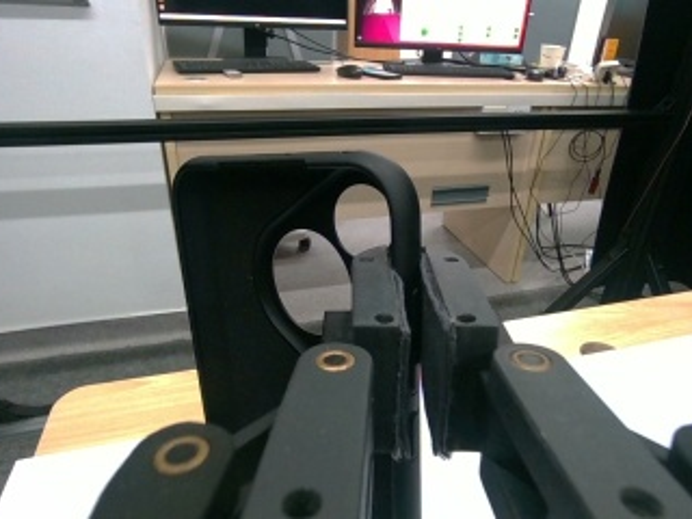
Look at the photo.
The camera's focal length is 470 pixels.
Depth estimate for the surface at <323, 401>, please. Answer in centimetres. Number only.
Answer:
6
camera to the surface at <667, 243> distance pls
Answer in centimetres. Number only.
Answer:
143
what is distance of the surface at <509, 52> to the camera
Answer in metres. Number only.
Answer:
1.69
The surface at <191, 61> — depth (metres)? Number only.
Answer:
1.44
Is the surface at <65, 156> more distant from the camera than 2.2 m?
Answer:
No
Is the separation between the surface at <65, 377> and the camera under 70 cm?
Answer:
No
